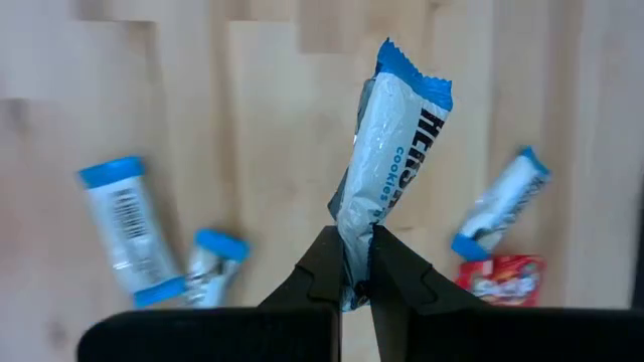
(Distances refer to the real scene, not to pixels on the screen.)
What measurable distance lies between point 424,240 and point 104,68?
0.24 metres

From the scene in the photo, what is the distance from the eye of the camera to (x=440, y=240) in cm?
24.4

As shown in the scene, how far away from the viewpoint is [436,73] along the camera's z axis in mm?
224

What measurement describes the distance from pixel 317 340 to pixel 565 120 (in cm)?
28.3

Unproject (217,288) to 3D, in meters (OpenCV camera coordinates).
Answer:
(-0.070, 0.068, 0.212)

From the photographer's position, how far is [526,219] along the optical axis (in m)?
0.25

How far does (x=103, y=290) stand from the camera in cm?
21.6

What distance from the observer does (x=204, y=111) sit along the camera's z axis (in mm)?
207

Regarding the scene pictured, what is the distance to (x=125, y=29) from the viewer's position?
0.19 metres

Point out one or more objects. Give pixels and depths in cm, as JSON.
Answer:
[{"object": "blue-and-white candy bar", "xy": [387, 165], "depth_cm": 9.3}, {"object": "wooden table", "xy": [261, 120], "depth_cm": 21.3}]

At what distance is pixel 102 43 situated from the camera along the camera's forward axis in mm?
193

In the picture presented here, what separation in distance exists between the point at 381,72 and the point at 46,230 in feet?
0.76

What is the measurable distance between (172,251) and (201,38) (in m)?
0.14

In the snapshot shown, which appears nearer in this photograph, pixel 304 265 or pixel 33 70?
pixel 304 265

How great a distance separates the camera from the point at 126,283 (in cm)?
20.7

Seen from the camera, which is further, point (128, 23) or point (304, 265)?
point (128, 23)

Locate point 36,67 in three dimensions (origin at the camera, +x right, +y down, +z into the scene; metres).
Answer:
(-0.170, -0.069, 0.191)

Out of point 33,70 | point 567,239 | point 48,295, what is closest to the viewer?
point 33,70
